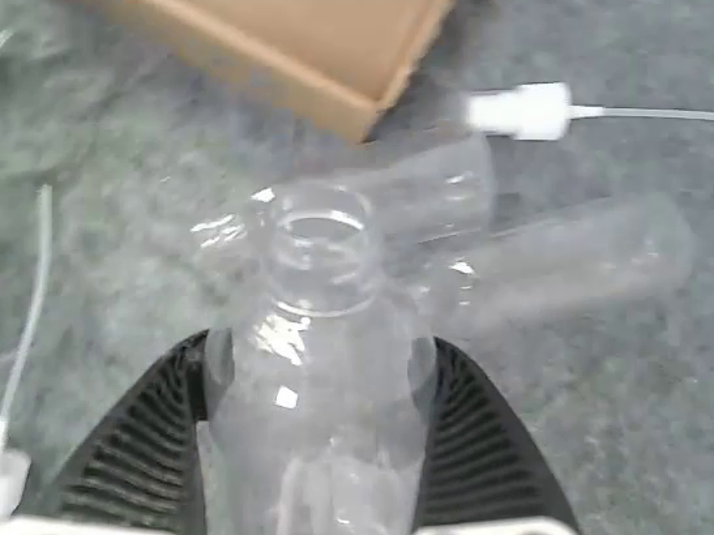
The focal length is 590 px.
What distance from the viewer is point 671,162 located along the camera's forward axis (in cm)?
26.0

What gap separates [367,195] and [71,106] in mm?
128

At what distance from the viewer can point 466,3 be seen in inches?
9.96

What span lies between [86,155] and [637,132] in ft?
0.763

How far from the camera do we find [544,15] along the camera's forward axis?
0.839ft

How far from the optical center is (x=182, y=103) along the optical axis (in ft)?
0.794

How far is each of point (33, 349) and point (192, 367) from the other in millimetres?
156

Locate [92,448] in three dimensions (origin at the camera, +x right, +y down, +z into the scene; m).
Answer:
(-0.041, 0.028, 0.091)

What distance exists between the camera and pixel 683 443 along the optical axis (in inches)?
10.27

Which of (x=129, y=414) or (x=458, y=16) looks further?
(x=458, y=16)

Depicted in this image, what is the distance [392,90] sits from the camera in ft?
0.659

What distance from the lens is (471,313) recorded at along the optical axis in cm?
25.3

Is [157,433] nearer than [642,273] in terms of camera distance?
Yes

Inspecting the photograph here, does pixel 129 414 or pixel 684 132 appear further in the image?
pixel 684 132

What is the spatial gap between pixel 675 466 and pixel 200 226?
225 mm

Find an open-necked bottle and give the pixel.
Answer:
(315,256)

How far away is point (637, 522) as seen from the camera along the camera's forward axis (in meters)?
0.259

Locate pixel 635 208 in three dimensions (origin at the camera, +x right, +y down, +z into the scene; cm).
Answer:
(11.8, -2.5, 25.8)
